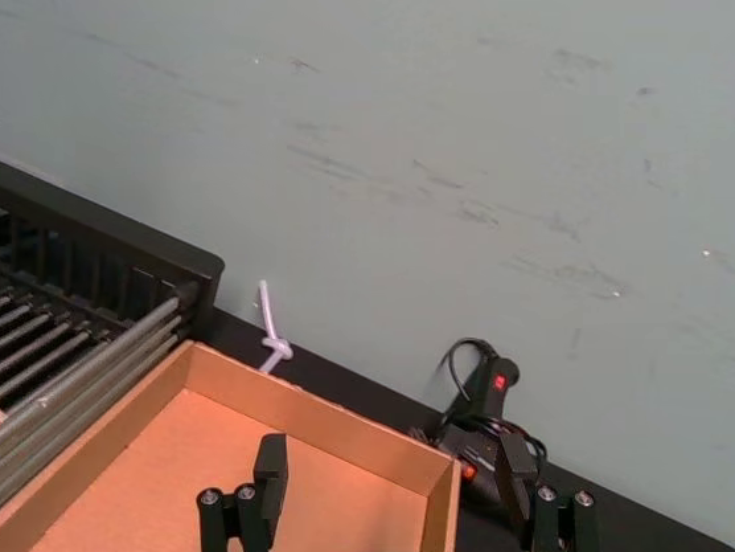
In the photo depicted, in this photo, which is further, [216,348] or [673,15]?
[216,348]

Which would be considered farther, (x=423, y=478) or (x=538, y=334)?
(x=538, y=334)

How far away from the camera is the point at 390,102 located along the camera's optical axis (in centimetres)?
37.4

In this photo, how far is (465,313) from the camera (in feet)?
1.37

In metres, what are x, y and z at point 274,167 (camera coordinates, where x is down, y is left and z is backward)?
(-0.085, 0.073, -0.415)

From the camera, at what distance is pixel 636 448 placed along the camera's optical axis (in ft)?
1.40

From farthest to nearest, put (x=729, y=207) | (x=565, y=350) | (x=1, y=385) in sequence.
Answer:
(x=565, y=350) → (x=729, y=207) → (x=1, y=385)

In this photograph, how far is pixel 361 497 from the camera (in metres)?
0.34

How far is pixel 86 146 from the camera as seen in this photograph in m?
0.46

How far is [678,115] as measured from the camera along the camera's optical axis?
0.33 meters

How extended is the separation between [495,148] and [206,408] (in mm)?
271

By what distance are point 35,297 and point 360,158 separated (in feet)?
0.85

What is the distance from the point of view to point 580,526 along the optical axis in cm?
14.6

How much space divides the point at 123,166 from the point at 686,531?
1.854ft

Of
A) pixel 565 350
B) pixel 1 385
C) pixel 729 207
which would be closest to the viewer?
pixel 1 385

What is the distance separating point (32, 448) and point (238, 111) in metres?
0.27

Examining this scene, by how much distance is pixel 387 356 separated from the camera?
449 millimetres

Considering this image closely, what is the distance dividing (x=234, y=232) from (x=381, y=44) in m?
0.19

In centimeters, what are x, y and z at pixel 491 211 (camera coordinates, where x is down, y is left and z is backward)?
(-4.8, -9.1, -38.4)

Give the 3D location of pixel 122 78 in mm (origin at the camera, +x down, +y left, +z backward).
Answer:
(-159, 198, -425)

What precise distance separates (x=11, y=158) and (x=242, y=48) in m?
0.26

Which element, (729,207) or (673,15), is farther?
(729,207)

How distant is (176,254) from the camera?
13.94 inches
